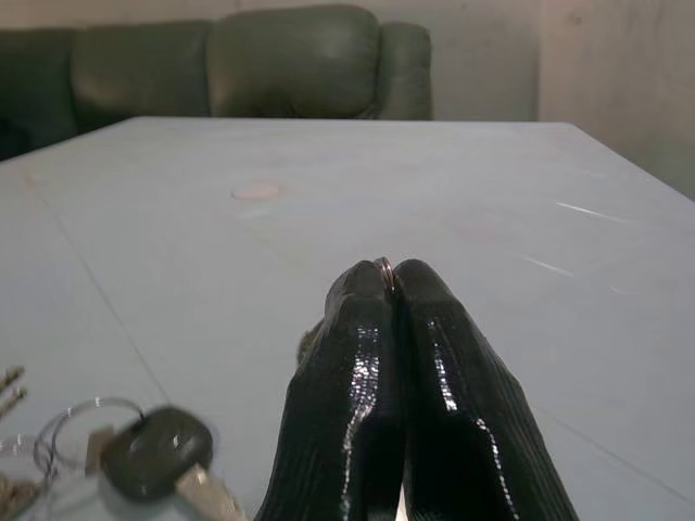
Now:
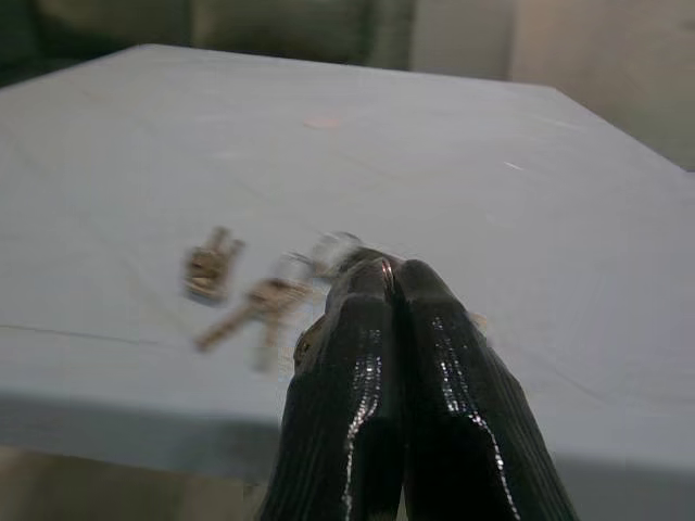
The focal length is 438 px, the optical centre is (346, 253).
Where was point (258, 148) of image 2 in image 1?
[150, 233]
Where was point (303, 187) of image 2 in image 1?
[161, 287]
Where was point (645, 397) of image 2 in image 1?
out of view
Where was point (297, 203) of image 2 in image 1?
[133, 313]
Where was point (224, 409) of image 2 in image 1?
out of view
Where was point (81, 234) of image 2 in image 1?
out of view
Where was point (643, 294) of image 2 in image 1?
[568, 482]
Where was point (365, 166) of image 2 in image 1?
[261, 251]
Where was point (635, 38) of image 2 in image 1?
[665, 62]
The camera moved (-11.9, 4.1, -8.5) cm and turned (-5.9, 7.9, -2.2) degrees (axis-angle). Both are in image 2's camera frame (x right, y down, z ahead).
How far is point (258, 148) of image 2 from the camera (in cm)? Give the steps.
Same point in image 1: (150, 233)
Lens distortion: small
With the camera's turn undone = (150, 233) rotated by (5.9, -7.9, 2.2) degrees = (71, 175)
Shift in x = 71 - 258 = -187 px
Pixels from centre = 71 - 346 = -275 px
Depth = (focal length * move right - pixels from centre * move ahead) / shift = (438 * (-11.9) - (-275) * (-8.5)) / (-187) = (-5212.2 - 2337.5) / (-187) = -7549.7 / (-187) = 40.4 cm
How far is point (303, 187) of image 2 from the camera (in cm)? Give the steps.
Same point in image 1: (161, 287)
Lens distortion: small
With the camera's turn undone = (161, 287) rotated by (5.9, -7.9, 2.2) degrees = (85, 234)
Shift in x = 85 - 303 = -218 px
Pixels from centre = 85 - 346 = -261 px
Depth = (focal length * move right - pixels from centre * move ahead) / shift = (438 * (-11.9) - (-261) * (-8.5)) / (-218) = (-5212.2 - 2218.5) / (-218) = -7430.7 / (-218) = 34.1 cm
